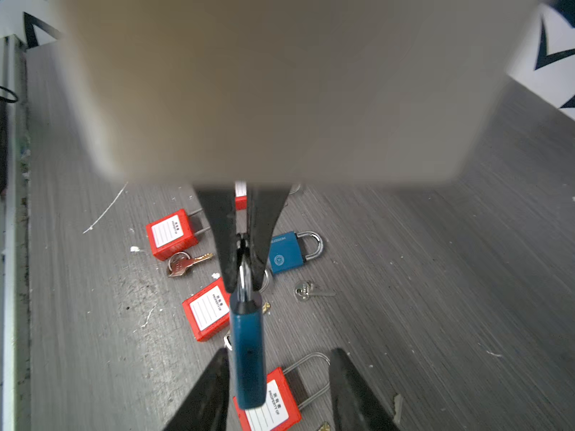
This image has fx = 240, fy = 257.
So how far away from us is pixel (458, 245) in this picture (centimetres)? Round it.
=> 27cm
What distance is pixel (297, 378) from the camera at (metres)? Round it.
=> 0.22m
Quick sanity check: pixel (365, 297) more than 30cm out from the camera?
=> no
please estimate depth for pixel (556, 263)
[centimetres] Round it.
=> 26cm
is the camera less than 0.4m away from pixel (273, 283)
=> yes
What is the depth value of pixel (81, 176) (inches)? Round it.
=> 13in
